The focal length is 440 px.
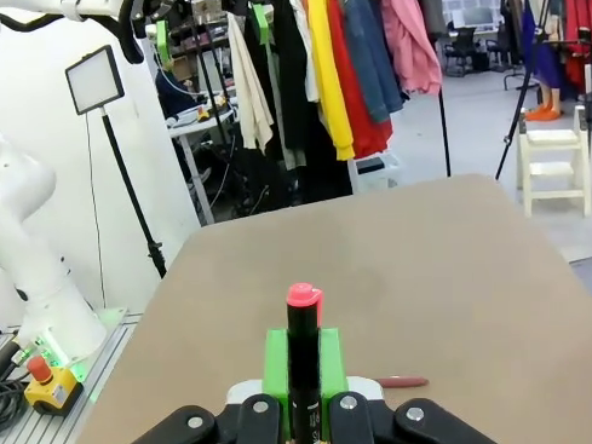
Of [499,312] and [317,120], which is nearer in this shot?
[499,312]

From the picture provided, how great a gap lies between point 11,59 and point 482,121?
412.0 centimetres

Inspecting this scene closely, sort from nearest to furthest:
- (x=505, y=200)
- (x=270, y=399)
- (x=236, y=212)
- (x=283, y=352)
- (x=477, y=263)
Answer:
(x=270, y=399), (x=283, y=352), (x=477, y=263), (x=505, y=200), (x=236, y=212)

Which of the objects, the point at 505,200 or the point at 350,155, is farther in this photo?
the point at 350,155

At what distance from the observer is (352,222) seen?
743mm

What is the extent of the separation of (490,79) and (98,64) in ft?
20.911

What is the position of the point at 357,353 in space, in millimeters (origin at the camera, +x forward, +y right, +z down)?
(460, 67, 143)

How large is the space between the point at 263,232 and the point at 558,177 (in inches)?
103.50

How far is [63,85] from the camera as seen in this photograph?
55.47 inches

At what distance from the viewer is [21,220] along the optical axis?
679 millimetres

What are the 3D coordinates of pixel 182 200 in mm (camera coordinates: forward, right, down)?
(2137, -564, -110)

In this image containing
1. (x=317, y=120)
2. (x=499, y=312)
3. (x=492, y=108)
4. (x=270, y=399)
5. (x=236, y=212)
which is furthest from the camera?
(x=492, y=108)

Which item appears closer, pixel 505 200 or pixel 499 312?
pixel 499 312

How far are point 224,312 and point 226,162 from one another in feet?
10.003

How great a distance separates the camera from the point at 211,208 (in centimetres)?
355.8

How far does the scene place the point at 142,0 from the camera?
391 mm

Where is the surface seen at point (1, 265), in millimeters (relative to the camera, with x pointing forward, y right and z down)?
(669, -531, 75)

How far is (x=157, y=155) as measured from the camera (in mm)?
1938

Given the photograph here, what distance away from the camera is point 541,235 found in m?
0.563

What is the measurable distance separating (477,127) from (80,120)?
3.644 m

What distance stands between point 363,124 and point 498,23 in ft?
16.746

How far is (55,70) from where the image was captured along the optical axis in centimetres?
137.0

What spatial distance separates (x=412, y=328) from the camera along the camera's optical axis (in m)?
0.474
